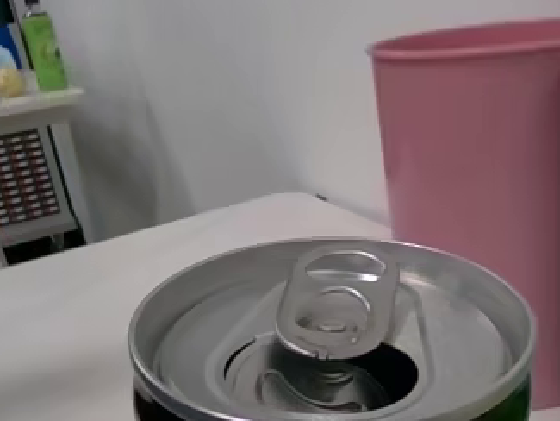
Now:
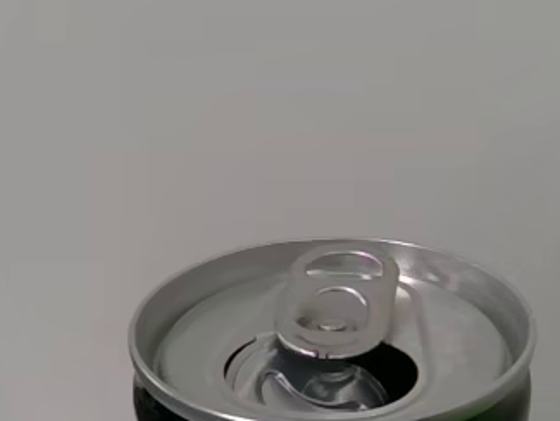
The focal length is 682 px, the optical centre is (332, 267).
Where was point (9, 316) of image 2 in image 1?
out of view
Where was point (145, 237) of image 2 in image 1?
out of view
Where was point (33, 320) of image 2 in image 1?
out of view
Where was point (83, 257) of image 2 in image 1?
out of view
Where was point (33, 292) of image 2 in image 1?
out of view
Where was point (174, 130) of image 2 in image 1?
out of view
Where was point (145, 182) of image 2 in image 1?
out of view
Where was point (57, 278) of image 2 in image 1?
out of view
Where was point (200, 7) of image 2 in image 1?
out of view
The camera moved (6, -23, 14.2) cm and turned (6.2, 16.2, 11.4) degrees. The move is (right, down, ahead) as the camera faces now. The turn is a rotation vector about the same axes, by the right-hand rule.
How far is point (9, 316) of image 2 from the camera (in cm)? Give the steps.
Same point in image 1: out of view, so can't triangulate
Depth by eye ≈ 50.2 cm
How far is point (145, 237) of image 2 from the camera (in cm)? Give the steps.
Same point in image 1: out of view, so can't triangulate
Depth by eye ≈ 33.7 cm
